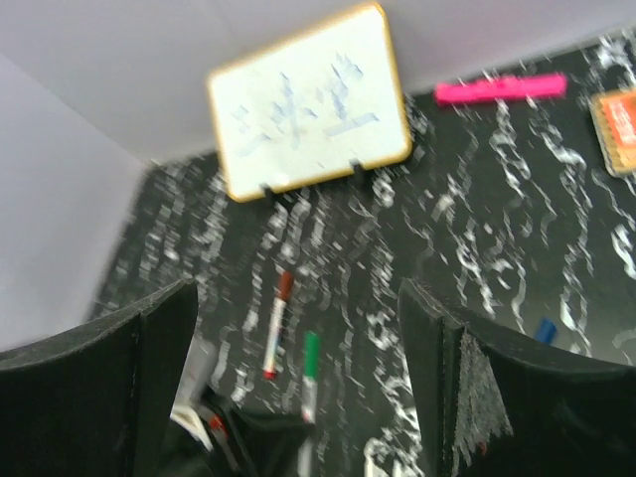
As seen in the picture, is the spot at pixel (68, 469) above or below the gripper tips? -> Below
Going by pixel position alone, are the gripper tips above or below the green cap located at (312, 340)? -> Above
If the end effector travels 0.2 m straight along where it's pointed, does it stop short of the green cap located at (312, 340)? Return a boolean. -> False
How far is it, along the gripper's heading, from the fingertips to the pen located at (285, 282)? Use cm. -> About 21.6 cm
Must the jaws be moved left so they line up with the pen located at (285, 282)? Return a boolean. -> True
